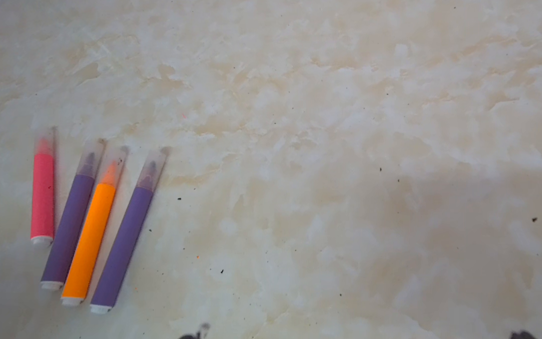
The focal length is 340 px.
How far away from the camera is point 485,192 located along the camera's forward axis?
0.717ft

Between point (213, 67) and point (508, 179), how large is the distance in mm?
311

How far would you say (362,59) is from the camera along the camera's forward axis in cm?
31.3

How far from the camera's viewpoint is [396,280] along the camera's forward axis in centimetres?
22.4

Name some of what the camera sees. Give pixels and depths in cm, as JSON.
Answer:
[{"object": "tabletop", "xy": [445, 94], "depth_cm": 26.3}]

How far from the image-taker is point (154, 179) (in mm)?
351

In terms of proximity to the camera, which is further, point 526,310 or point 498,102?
point 498,102

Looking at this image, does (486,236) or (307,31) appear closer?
(486,236)

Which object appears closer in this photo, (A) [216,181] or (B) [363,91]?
(B) [363,91]

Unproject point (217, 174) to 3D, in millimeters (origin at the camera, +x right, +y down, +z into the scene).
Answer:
(-45, 4, 327)

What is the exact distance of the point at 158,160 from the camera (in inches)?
14.10

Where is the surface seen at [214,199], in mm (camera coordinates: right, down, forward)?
(-46, 25, 316)

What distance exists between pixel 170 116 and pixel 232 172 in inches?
4.18

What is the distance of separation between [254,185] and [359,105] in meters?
0.115

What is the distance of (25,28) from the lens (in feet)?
1.887

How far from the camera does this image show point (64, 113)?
1.481 ft

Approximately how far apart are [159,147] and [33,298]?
0.513 feet

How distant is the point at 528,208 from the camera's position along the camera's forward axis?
0.202 m
